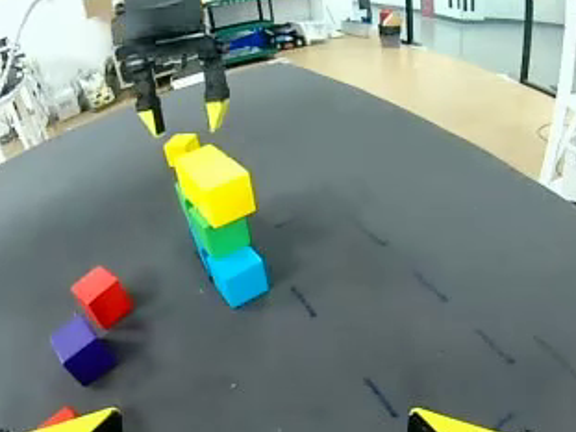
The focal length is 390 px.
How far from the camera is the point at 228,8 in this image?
152.94 inches

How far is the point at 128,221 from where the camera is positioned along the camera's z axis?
1.227 feet

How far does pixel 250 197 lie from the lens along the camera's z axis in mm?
243

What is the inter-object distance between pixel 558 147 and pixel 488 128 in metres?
0.97

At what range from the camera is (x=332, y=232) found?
32.4 centimetres

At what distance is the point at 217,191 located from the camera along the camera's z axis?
23.3 cm

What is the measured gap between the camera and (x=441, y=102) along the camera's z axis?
2560mm

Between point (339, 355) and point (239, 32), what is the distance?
417.9 cm

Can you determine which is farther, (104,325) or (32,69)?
(32,69)

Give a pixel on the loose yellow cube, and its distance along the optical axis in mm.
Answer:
[184,149], 282 mm

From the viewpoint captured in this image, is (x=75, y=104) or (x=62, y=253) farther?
(x=75, y=104)

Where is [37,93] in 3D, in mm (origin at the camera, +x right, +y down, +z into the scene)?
(-2223, -1206, 2916)

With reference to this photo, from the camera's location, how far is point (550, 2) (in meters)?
2.38

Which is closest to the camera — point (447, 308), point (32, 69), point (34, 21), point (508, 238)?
point (447, 308)

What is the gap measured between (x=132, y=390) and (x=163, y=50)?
1.122 ft

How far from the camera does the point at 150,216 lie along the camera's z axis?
1.234 feet

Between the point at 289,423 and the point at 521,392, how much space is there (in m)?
0.14

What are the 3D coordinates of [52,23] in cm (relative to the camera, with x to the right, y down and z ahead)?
(-223.6, -199.9, 300.0)
